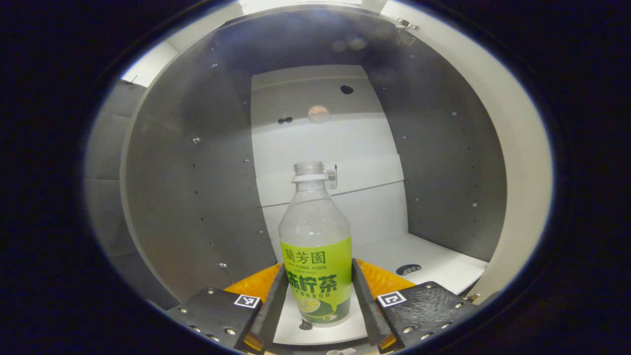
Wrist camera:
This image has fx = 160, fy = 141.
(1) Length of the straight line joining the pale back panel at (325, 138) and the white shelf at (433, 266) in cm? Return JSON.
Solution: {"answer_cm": 40.4}
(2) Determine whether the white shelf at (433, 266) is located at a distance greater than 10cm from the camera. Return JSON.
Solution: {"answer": true}
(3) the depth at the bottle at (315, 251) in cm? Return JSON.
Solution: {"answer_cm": 10.6}
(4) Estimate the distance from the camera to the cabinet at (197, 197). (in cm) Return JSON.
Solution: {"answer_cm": 13.6}
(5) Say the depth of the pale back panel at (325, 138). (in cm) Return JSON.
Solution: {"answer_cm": 37.8}
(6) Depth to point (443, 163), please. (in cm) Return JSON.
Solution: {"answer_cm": 21.8}
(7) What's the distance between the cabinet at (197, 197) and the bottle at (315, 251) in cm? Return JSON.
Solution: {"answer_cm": 13.8}
